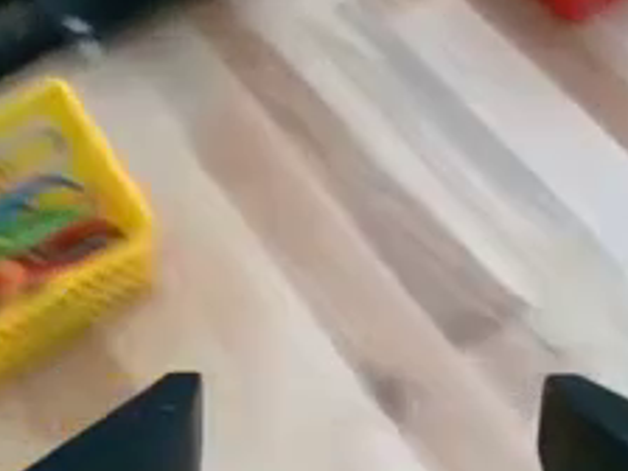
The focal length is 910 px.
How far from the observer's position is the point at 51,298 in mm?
399

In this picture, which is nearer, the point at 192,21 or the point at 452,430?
the point at 452,430

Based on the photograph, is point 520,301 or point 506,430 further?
point 520,301

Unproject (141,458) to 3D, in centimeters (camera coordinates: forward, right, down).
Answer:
(8.0, -1.5, 2.0)

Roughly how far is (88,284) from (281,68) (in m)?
0.175

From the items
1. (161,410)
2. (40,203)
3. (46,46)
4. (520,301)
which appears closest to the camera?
(161,410)

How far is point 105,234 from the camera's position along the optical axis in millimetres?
438

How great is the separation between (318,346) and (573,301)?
0.391 feet

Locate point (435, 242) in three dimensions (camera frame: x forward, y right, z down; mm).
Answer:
(445, 59, 4)

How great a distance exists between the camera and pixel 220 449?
40.6 centimetres

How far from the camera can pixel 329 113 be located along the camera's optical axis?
1.613ft

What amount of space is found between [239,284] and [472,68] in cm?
17.2

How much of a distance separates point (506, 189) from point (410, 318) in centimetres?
8.4

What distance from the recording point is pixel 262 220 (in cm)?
46.4

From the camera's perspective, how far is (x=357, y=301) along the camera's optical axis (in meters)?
0.435

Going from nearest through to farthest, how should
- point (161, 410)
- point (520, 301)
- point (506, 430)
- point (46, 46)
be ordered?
point (161, 410) < point (506, 430) < point (520, 301) < point (46, 46)

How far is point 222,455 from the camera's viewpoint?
405 millimetres

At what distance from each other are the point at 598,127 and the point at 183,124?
0.715ft

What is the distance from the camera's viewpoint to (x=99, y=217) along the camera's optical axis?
442mm

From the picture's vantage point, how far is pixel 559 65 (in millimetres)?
487

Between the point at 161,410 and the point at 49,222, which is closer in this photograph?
the point at 161,410

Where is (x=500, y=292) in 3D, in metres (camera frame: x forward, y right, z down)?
(0.427, 0.087, 0.027)

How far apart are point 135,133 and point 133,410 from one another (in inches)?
16.65
